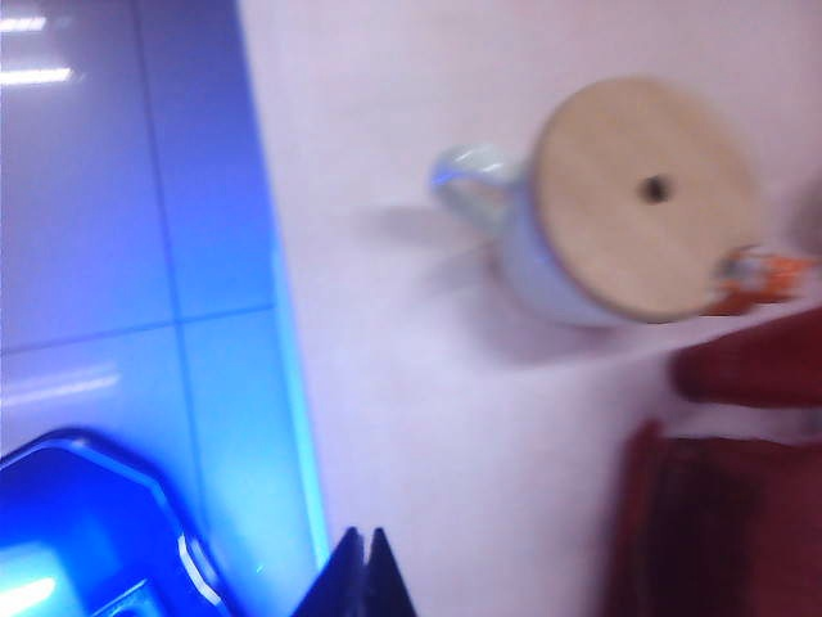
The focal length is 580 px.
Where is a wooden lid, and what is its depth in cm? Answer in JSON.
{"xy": [646, 189], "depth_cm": 23.6}
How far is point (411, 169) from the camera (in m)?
0.305
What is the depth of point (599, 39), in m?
0.344
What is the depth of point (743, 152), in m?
0.249
